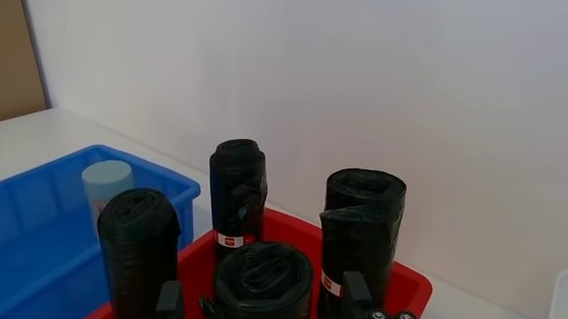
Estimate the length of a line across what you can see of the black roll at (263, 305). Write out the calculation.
Actual span ~ 4.5 cm
Opposite edges: (204, 312), (310, 300)
Span in the image = sqrt((310 - 204)**2 + (312 - 300)**2) = 107 px
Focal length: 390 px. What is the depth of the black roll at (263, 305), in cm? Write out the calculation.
Depth = focal length * actual span / span in the image = 390 * 4.5 / 107 = 16.4 cm
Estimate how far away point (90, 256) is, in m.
0.309
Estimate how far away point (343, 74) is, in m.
0.369
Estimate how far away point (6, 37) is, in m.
0.693
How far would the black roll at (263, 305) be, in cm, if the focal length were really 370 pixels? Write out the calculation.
Depth = focal length * actual span / span in the image = 370 * 4.5 / 107 = 15.6 cm
